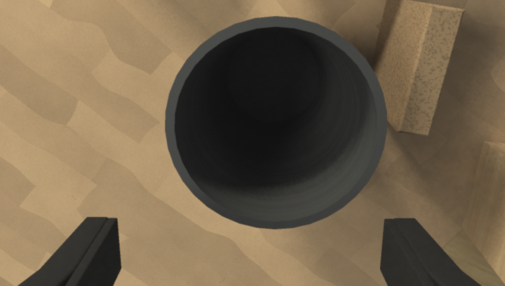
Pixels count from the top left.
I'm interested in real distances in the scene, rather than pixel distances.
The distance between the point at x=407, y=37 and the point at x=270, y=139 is 0.07 meters.
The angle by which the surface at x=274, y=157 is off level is 83 deg.
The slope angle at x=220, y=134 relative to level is 83 deg.
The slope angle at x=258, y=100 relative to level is 0 deg.
